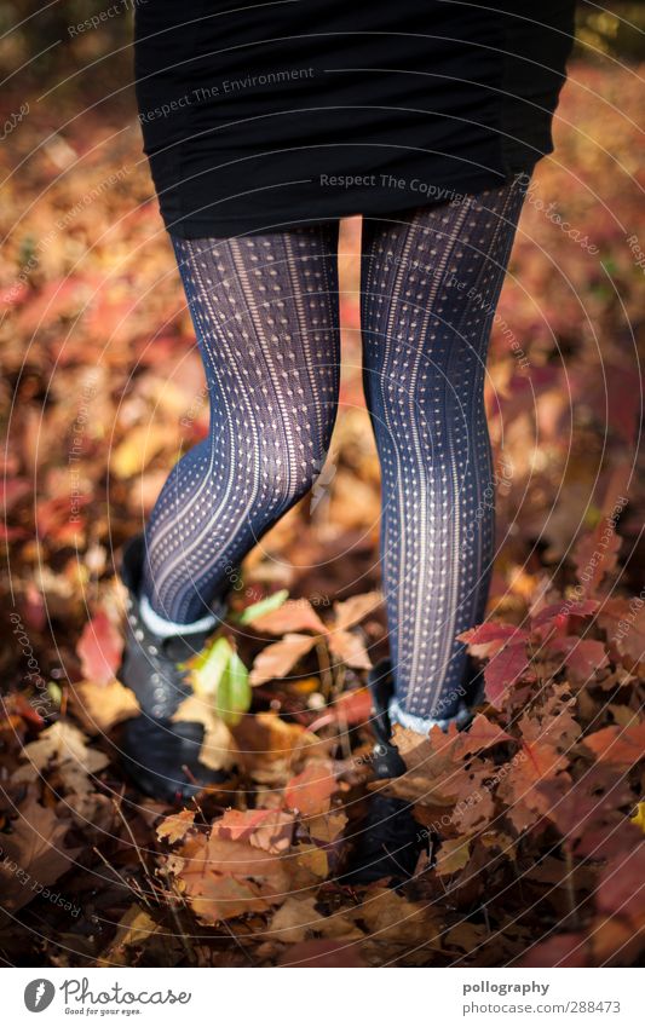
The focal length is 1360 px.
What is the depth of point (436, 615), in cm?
112.8
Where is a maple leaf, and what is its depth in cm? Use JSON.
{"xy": [230, 877], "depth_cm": 106.2}
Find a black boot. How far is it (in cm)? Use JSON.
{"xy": [157, 702], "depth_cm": 126.8}
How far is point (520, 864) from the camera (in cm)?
110.0
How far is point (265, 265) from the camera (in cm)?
104.4
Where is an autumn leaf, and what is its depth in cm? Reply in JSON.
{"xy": [62, 754], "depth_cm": 125.4}
